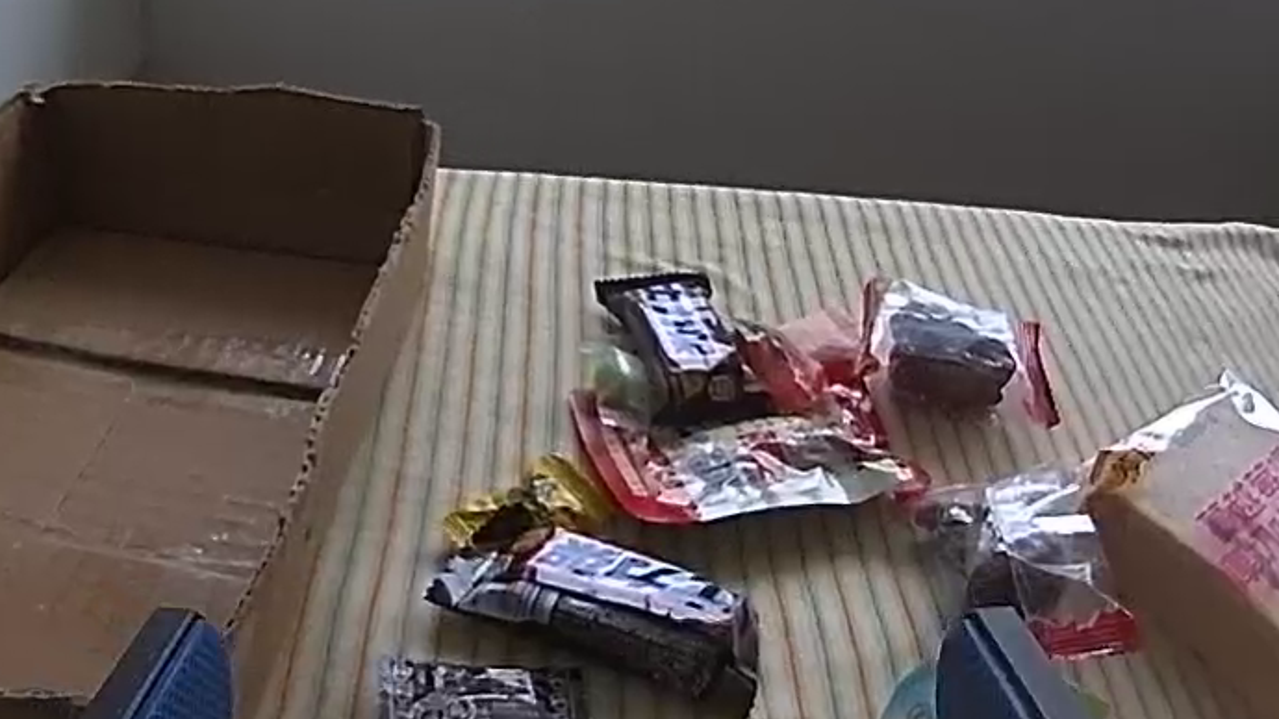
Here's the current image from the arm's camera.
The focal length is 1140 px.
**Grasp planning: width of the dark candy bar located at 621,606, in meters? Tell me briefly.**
The dark candy bar located at 621,606 measures 0.029 meters across.

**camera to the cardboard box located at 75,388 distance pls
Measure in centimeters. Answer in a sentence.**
In this image, the depth of the cardboard box located at 75,388 is roughly 34.3 centimeters.

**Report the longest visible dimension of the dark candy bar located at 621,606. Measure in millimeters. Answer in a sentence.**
Physically, the dark candy bar located at 621,606 is about 81 millimeters in length.

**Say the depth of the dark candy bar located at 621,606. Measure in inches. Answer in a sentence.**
Relative to the camera, the dark candy bar located at 621,606 sits at a depth of 10.9 inches.

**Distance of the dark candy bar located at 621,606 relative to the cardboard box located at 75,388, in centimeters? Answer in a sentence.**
Measured in 3D, the distance from the cardboard box located at 75,388 to the dark candy bar located at 621,606 is 19.3 centimeters.

